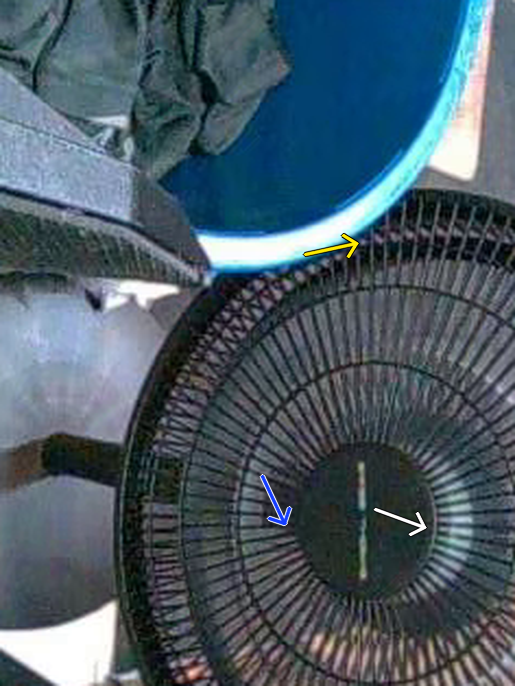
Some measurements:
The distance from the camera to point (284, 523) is 46.5 cm.
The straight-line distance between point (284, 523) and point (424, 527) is 7.9 cm.
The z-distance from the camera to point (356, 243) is 46.5 cm.
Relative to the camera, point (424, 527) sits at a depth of 42.5 cm.
